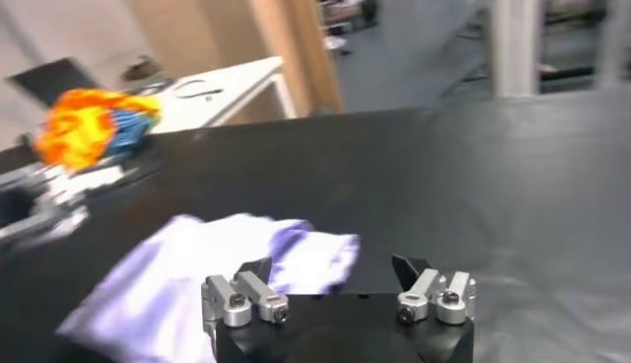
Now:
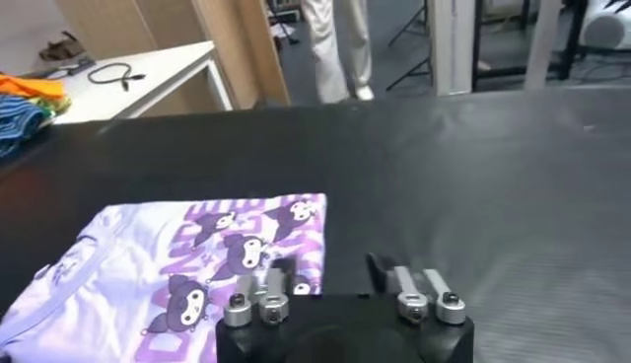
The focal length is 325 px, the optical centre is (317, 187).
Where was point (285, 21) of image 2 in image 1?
[336, 33]
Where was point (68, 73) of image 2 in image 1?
[156, 90]
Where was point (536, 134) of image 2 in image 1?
[606, 131]
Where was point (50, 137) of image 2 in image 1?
[153, 144]
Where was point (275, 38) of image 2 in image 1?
[327, 51]
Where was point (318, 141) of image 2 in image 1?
[392, 142]
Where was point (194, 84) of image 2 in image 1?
[255, 96]
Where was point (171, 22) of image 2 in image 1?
[236, 41]
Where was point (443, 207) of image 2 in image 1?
[514, 195]
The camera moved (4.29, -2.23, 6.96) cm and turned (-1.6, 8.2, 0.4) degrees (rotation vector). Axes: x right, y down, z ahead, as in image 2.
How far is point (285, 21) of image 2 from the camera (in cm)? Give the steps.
In image 1: (336, 33)
Lens distortion: small
Corrected for the turn = (336, 33) rotated by (1.6, -8.2, -0.4) degrees = (288, 21)
Shift in x = 288 - 285 = 3 px, too small to triangulate
Estimated depth: about 487.0 cm
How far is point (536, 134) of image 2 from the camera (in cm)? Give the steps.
In image 1: (606, 131)
Lens distortion: small
Corrected for the turn = (606, 131) rotated by (1.6, -8.2, -0.4) degrees = (532, 126)
Shift in y = 126 - 134 = -8 px, too small to triangulate
Estimated depth: about 36.6 cm
